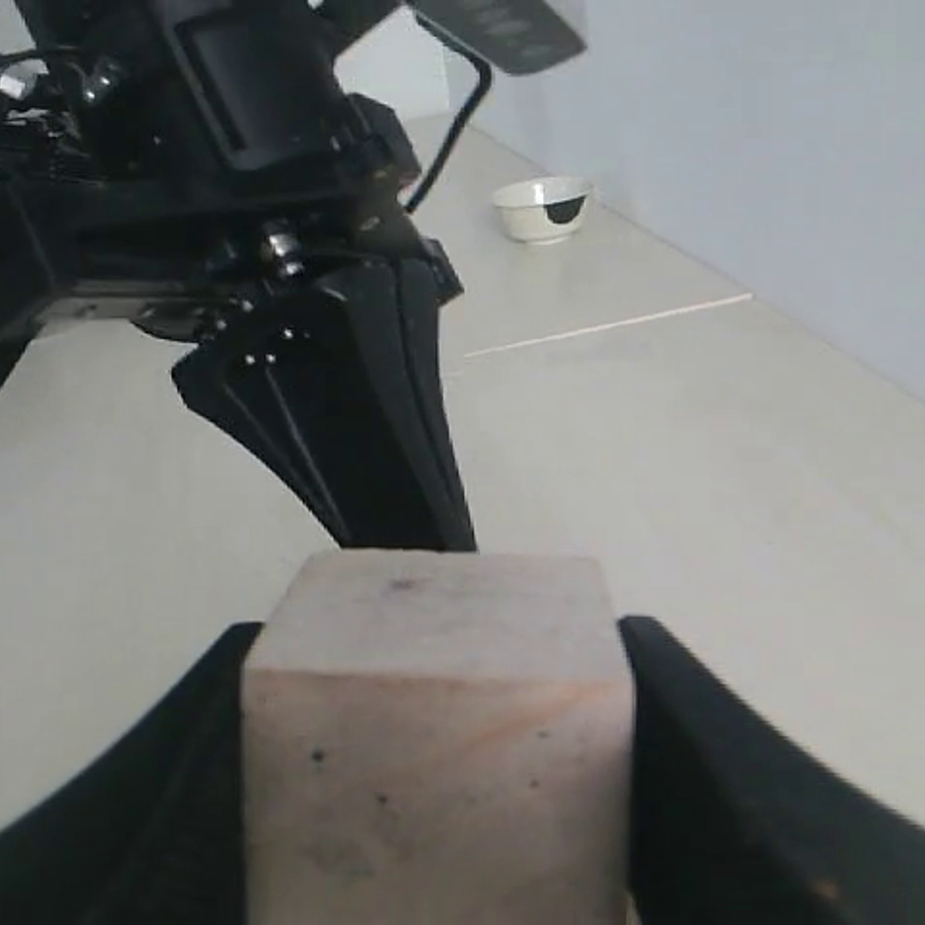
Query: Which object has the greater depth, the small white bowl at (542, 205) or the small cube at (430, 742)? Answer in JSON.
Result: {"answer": "small white bowl"}
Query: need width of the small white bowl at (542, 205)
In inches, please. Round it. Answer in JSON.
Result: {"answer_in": 4}
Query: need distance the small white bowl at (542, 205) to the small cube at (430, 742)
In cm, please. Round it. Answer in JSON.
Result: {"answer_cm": 104}
